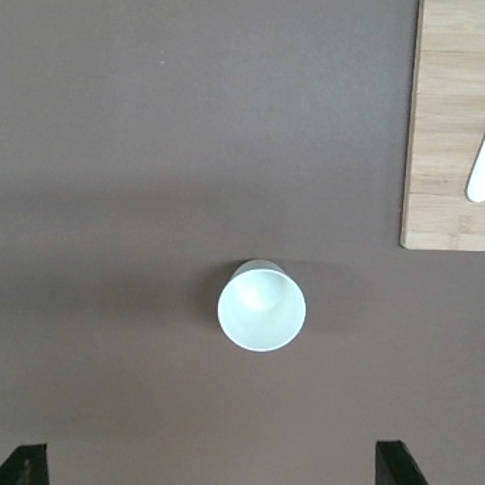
How far do I need to slide sideways to line up with the cup?
Right 1.2 inches.
The cup: how far in front of the fingers, along the direction the hand points?
15.5 inches.
